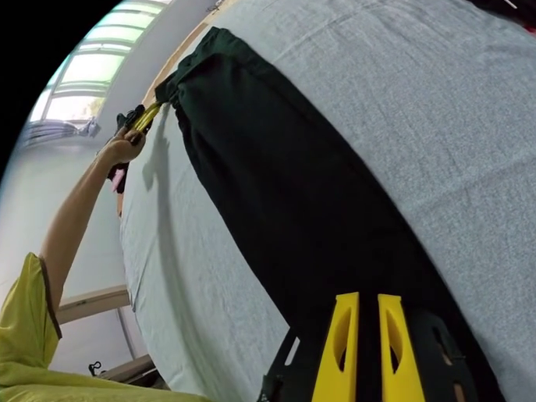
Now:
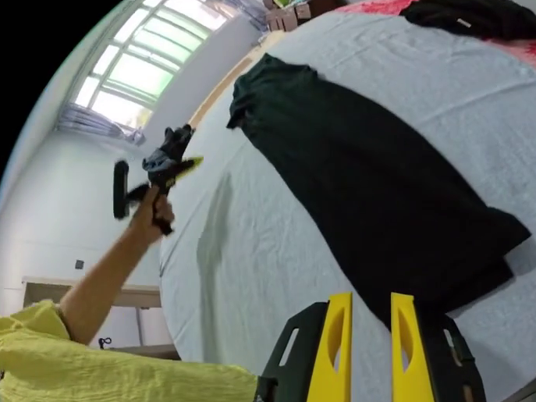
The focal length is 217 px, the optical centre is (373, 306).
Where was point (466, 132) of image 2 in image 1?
[501, 231]
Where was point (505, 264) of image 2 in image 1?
out of view
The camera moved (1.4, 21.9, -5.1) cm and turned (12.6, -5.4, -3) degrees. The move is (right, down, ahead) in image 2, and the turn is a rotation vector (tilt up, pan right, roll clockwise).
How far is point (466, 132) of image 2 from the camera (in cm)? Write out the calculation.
Match in image 1: (501, 231)
Lens distortion: too large to triangulate
Depth by eye ≈ 23.2 cm
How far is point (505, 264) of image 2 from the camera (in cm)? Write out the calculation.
Match in image 1: out of view, so can't triangulate
Depth by eye ≈ 21.3 cm
